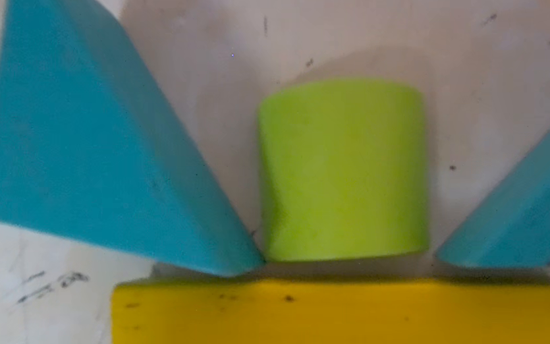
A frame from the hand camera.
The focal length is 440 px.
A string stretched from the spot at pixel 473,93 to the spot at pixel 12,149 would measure 86 mm.
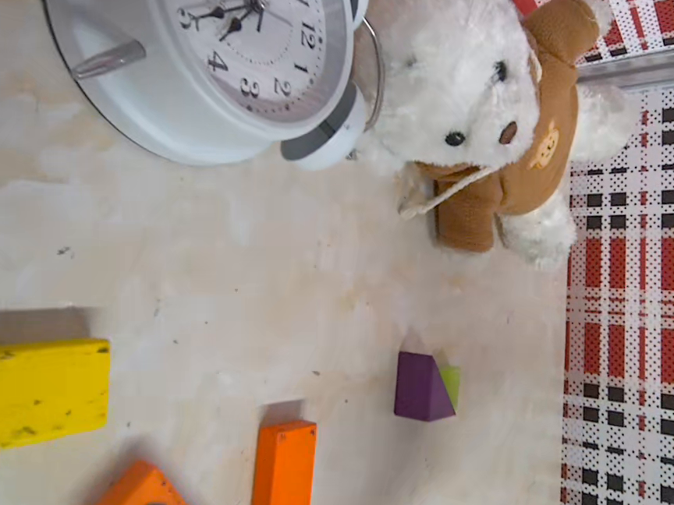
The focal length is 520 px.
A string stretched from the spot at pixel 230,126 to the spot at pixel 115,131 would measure 50 mm.
